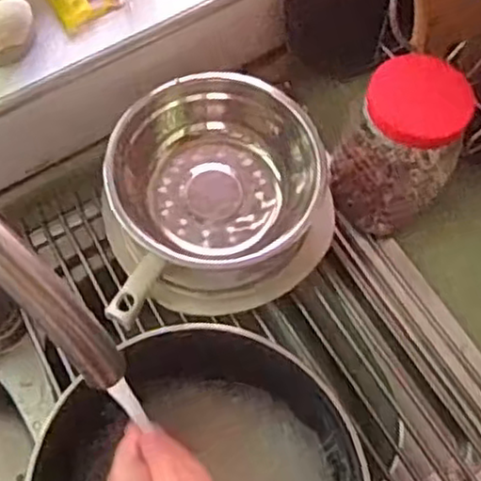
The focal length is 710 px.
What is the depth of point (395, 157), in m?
0.622
